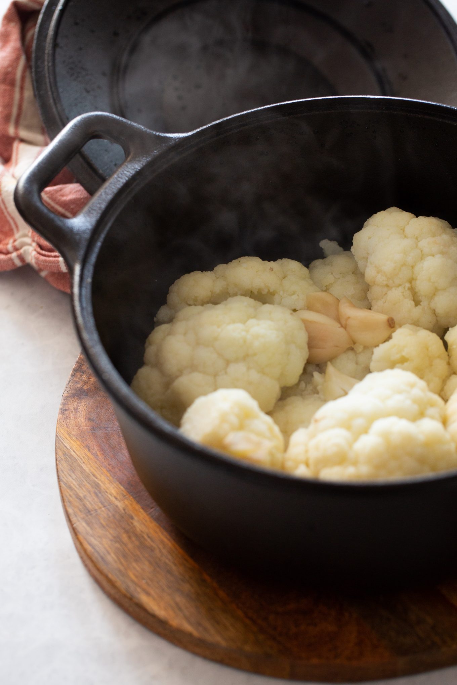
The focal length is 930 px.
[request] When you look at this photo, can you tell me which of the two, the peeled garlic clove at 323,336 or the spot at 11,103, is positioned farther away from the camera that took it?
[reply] spot at 11,103
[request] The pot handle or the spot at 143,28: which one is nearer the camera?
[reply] pot handle
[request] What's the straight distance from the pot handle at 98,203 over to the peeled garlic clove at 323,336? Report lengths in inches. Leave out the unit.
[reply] 5.2
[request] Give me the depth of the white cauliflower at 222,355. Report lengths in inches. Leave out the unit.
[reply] 17.5
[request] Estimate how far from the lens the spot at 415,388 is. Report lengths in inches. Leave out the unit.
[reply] 15.7
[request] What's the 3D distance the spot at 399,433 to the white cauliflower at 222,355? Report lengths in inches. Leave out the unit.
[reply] 4.2
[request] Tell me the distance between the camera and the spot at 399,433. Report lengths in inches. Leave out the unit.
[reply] 14.6
